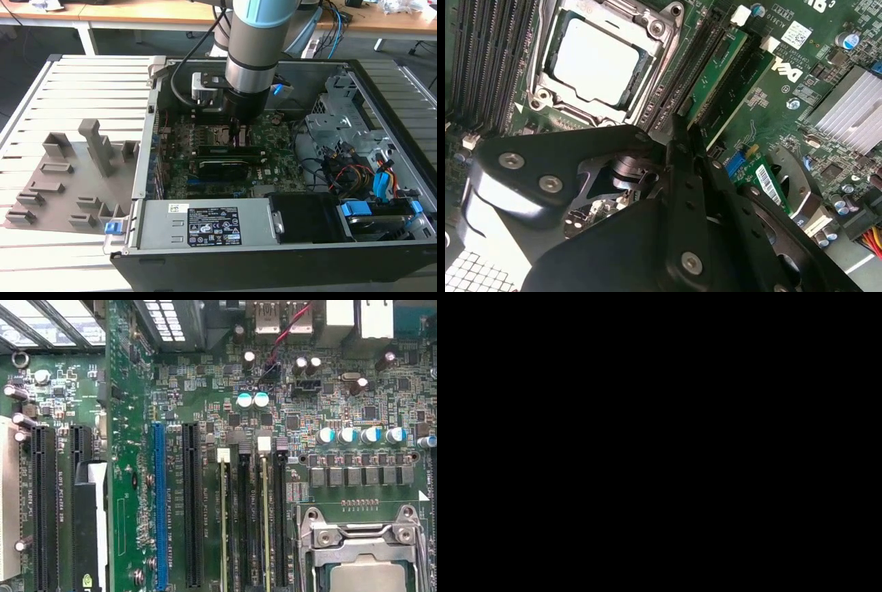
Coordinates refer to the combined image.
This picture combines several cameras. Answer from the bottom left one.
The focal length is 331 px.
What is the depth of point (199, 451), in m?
0.185
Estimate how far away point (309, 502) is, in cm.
19.0
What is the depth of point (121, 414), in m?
0.126
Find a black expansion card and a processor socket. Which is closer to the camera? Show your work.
Black expansion card: at (90, 563), depth ≈ 11.6 cm
Processor socket: at (369, 588), depth ≈ 18.3 cm
Compare the depths: 11.6 < 18.3
Closer to the camera: black expansion card
